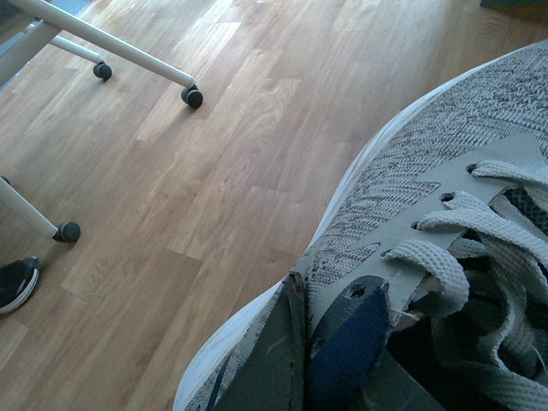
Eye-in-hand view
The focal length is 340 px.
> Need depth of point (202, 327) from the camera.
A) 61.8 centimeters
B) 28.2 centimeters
A
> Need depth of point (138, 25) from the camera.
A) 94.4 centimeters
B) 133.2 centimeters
B
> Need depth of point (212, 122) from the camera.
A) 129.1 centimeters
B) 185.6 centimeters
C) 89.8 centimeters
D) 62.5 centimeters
C
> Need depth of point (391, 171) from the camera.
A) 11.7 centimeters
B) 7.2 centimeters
A
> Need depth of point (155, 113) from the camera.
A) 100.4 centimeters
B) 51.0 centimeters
A
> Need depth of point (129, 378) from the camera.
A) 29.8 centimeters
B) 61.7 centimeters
B
